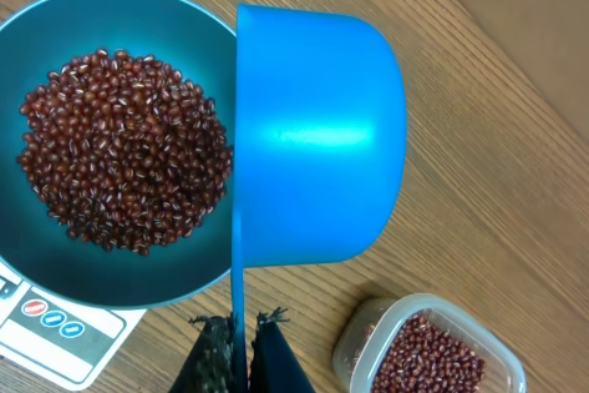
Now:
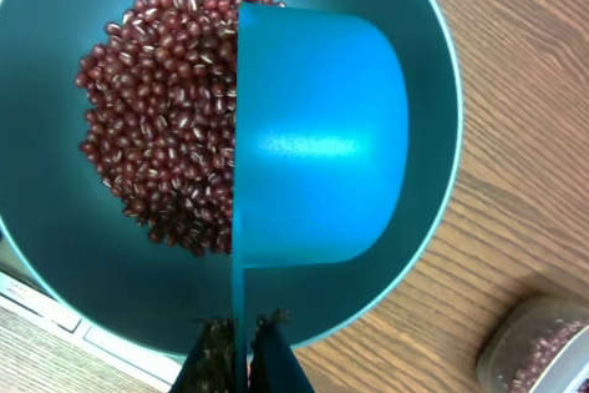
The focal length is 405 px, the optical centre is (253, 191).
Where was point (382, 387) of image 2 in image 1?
hidden
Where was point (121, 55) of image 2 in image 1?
[58, 94]
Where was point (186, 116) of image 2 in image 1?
[105, 141]
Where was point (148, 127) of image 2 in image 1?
[75, 147]
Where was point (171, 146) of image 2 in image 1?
[92, 162]
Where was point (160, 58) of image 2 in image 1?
[87, 98]
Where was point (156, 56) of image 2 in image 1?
[85, 97]
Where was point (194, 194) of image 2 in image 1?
[108, 199]
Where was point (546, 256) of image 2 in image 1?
[375, 268]
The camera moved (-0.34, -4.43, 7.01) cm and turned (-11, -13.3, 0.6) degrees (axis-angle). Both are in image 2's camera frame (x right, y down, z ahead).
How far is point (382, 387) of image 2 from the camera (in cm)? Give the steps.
In image 1: hidden, so can't triangulate
Estimated depth ≈ 28.2 cm
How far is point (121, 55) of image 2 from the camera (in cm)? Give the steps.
In image 1: (58, 94)
Lens distortion: small
Without the rotation = (58, 94) rotated by (11, 13.3, -0.6) degrees = (154, 20)
Parallax in y = 20 − 55 = -35 px
Pixels from centre = 20 − 191 = -171 px
Depth = (focal length × move down − pixels from centre × move ahead) ÷ parallax = (405 × (-4.43) − (-171) × 7.01) ÷ (-35) = (-1794.15 − (-1198.71)) ÷ (-35) = -595.44 ÷ (-35) = 17.0 cm
